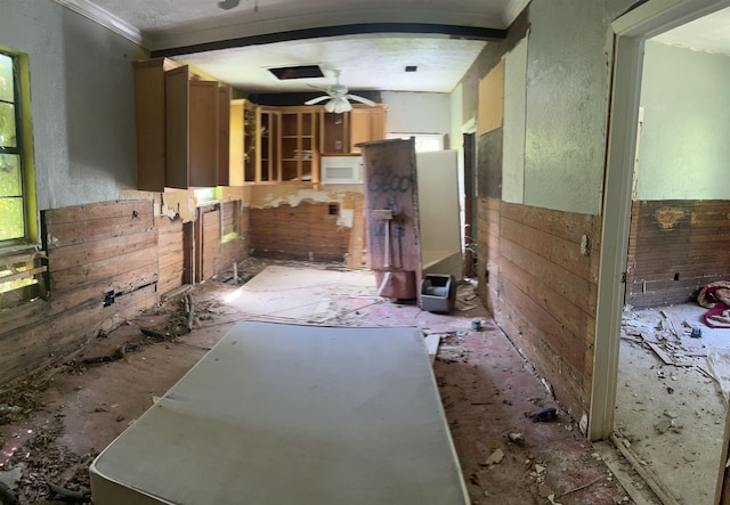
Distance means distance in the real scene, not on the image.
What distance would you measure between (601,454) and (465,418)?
28.8 inches

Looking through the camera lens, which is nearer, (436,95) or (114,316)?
(114,316)

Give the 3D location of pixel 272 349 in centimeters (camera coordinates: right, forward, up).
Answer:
(-68, 330, -71)

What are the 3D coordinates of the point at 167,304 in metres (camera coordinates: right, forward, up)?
(-2.21, 5.05, -0.59)

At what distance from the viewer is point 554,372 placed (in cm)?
300

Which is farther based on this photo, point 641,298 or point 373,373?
point 641,298

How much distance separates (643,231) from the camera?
4.82m

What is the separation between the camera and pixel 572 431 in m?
2.59

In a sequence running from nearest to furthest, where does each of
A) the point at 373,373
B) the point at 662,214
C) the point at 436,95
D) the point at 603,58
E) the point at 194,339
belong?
the point at 603,58 < the point at 373,373 < the point at 194,339 < the point at 662,214 < the point at 436,95

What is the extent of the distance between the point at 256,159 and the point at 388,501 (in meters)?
6.03

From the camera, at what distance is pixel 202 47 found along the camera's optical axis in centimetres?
445

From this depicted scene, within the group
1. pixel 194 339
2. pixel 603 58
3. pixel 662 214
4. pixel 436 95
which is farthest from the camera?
pixel 436 95

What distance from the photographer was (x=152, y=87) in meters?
4.36

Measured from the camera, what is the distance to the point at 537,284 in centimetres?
331

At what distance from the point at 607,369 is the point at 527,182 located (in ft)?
5.11

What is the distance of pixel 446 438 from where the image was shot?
2.19m

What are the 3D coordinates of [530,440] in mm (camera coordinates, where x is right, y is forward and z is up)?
(919, 2506, -1042)

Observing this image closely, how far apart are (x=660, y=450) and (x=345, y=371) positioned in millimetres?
1803

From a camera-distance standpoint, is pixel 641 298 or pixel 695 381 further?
pixel 641 298

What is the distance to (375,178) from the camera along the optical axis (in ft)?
17.0

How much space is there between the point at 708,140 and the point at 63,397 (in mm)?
6327

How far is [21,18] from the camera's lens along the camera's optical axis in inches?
123

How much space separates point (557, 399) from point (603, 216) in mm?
1290
